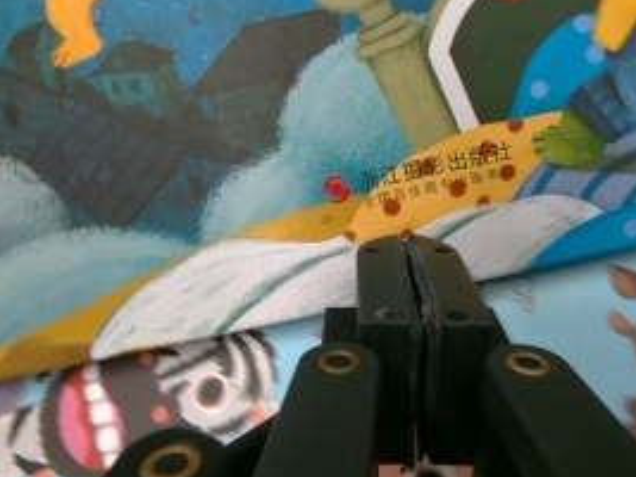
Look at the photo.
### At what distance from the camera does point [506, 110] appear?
Close to 10.1 cm.

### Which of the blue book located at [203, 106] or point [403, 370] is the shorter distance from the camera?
Pretty sure it's point [403, 370].

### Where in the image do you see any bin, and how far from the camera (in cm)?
I can't find the bin in this picture.

